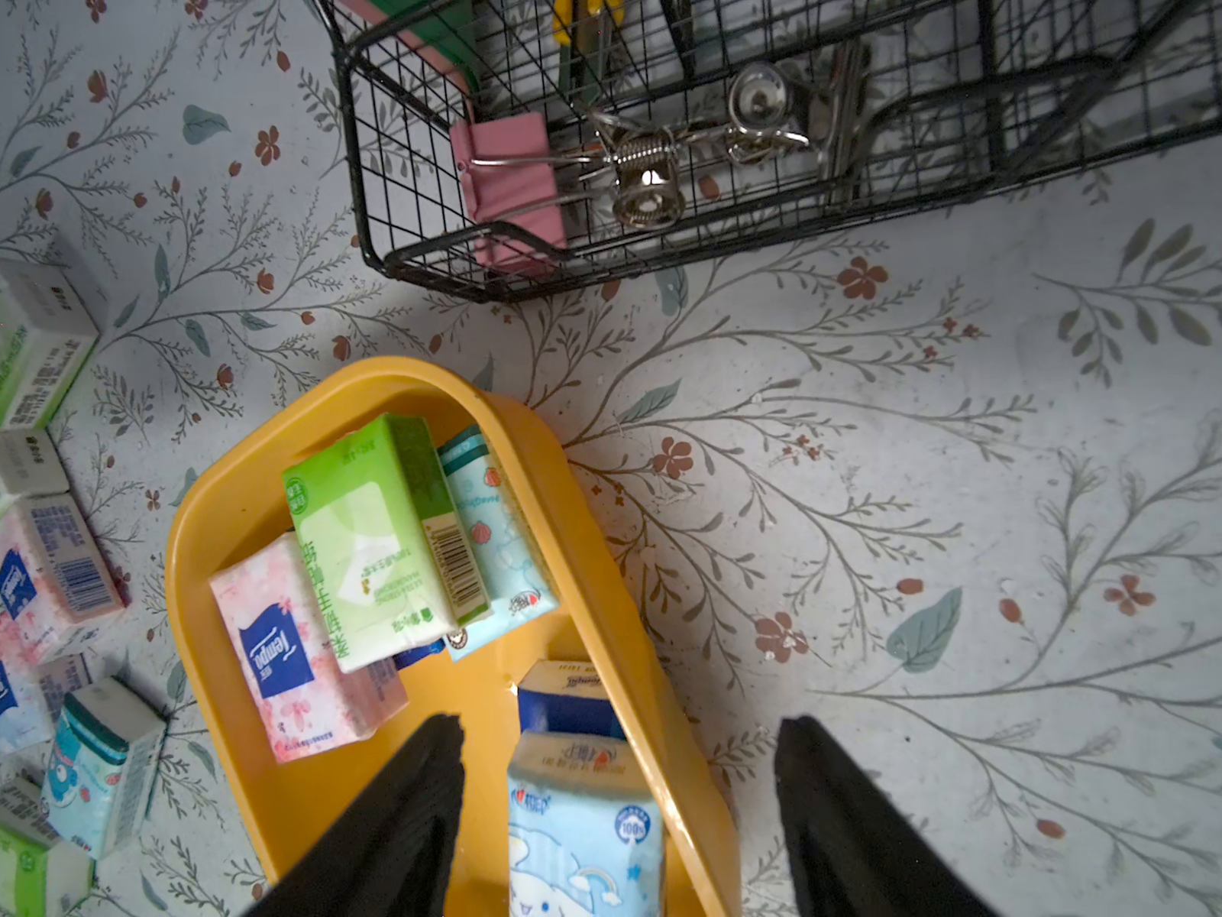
Looking through the camera, how would the pale blue packet at (507, 555) have to move, left/right, up/down and forward/back, to end up at the green packet at (385, 552)? In m, please. Round it. Positive means right and up and forward. Answer in JSON.
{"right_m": -0.04, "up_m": 0.01, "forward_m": -0.02}
Quick check: is the green packet at (385, 552) narrow enough for fingers that open to 0.036 metres? Answer in JSON.
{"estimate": false}
